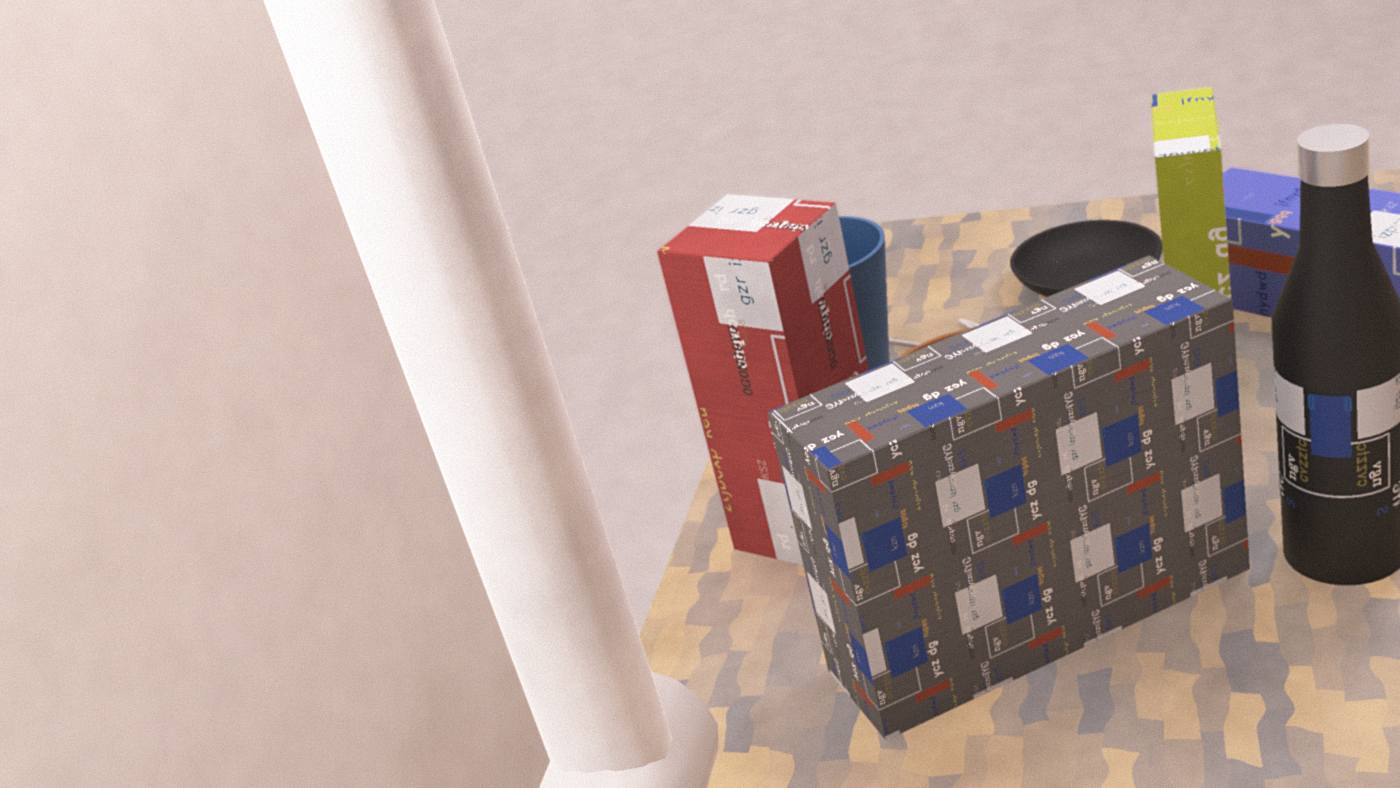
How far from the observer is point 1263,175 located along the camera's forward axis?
1068mm

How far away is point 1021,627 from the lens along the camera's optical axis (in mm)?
792

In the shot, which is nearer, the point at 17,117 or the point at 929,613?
the point at 929,613

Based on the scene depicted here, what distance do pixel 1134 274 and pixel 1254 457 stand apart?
184 millimetres

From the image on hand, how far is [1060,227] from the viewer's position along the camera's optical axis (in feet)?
3.83

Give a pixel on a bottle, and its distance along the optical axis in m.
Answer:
(1338,374), 0.751 m

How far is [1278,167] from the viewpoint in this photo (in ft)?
10.37

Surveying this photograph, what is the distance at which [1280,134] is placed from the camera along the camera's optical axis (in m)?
3.29

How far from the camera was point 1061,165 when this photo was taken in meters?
3.39

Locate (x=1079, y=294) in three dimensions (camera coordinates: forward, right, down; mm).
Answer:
(794, 187, -49)

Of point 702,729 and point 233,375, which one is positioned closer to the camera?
point 702,729

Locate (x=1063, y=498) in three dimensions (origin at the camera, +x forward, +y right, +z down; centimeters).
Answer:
(76.9, 17.3, 5.0)

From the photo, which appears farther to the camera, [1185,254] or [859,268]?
[859,268]

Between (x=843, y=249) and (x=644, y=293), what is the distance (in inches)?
96.20

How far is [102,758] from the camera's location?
0.88 metres

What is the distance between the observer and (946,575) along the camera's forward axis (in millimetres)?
760

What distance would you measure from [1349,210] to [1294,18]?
337.4cm

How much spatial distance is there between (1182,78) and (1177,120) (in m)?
2.89
